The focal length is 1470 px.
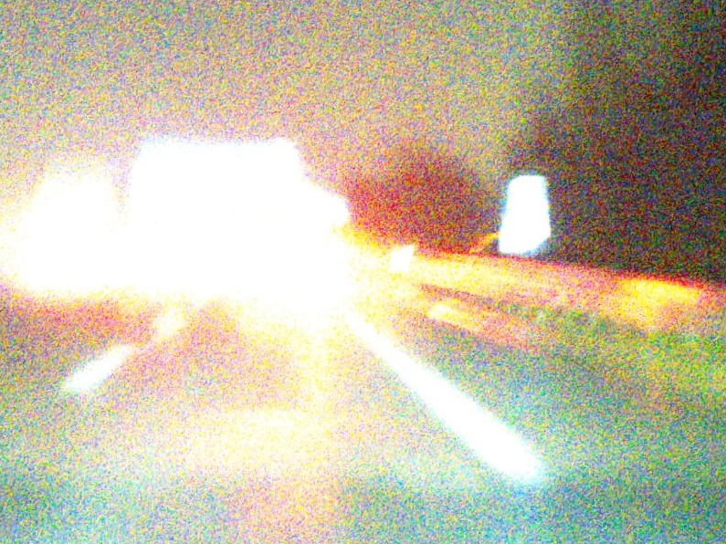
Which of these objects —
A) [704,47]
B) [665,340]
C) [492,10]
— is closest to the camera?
[665,340]

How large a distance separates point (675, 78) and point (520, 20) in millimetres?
9390

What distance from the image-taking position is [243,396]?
48.6ft

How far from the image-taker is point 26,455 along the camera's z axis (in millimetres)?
10538

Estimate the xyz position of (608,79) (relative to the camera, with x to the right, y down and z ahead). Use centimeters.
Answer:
(642, -480, 3875)

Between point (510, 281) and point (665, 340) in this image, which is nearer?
point (665, 340)

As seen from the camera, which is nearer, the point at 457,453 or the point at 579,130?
the point at 457,453

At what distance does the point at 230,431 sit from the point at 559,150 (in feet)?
92.8

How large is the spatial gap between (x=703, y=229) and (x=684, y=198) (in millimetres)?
942

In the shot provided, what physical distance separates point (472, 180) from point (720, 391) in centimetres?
2342

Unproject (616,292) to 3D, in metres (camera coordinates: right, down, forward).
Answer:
(6.66, 0.51, 38.97)

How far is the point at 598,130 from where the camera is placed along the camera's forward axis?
38.9 meters

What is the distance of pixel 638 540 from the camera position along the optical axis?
25.3 feet

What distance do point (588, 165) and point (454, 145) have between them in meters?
3.56

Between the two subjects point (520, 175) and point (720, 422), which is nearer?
point (720, 422)

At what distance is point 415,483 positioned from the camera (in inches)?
377

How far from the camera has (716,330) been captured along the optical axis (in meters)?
17.8

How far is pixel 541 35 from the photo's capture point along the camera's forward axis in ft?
128

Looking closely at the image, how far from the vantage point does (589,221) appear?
39144 mm

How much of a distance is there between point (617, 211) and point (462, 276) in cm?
438

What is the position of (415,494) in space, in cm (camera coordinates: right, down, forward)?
(33, 133, 932)

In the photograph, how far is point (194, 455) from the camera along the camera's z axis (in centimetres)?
1066

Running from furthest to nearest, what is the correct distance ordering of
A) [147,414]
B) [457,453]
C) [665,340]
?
1. [665,340]
2. [147,414]
3. [457,453]
